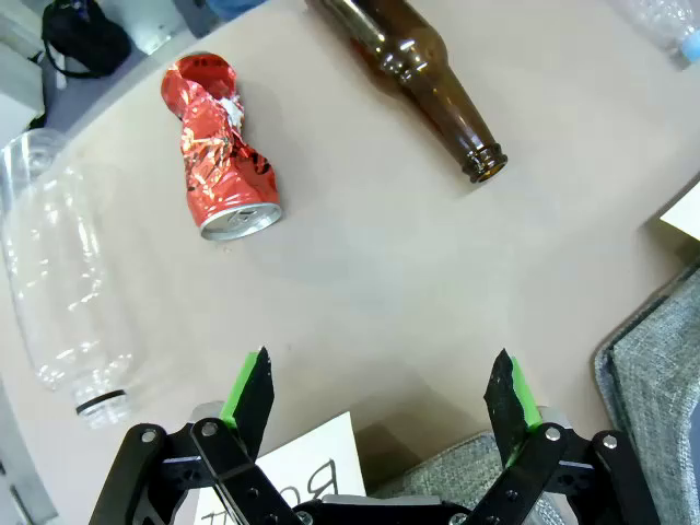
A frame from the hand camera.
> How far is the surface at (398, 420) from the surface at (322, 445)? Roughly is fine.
Roughly 2 inches.
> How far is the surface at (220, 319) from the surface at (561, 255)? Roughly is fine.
Roughly 9 inches.
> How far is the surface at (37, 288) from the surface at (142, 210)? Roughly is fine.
Roughly 6 inches.
